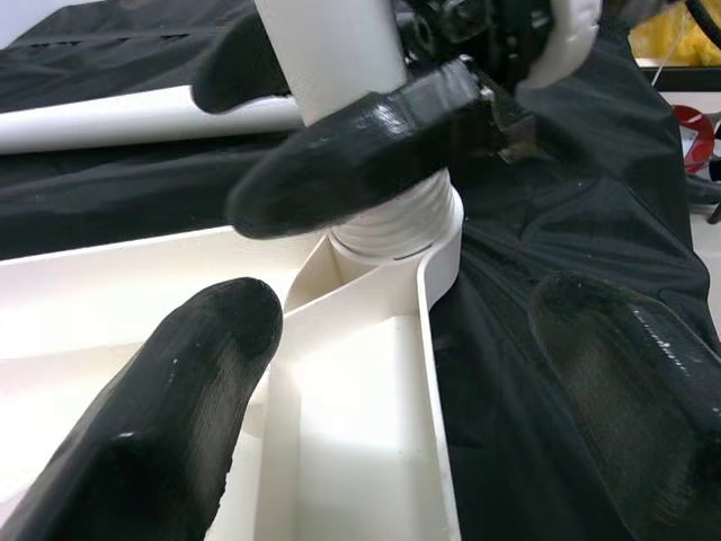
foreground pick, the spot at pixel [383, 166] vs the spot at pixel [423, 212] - the spot at pixel [383, 166]
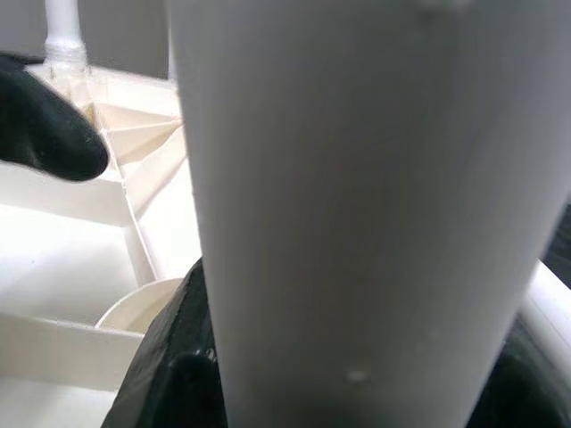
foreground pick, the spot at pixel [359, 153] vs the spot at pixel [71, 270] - the spot at pixel [359, 153]
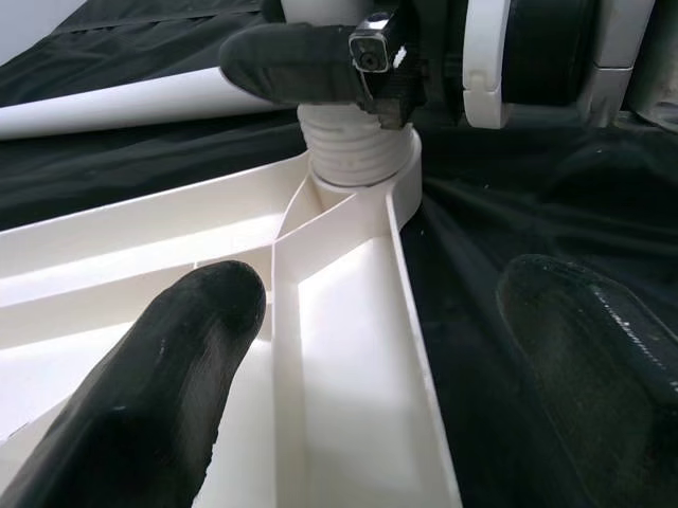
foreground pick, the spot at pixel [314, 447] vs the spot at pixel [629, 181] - the spot at pixel [314, 447]
